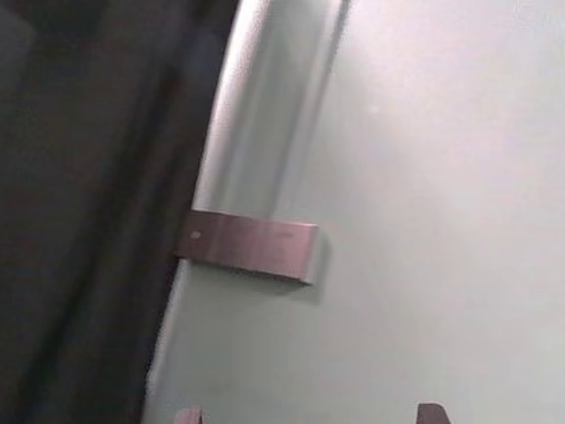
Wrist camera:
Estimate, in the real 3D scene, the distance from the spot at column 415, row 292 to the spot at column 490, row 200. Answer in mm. 159
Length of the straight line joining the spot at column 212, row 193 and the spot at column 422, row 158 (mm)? 377
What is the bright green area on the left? The area on the left is dark, nearly black, not bright green.
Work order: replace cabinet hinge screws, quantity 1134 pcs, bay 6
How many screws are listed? 1134 pcs
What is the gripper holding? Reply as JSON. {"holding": null}
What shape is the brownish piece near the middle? A rectangular block
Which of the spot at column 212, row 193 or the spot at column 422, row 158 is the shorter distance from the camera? spot at column 422, row 158
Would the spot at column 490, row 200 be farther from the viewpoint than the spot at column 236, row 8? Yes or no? no
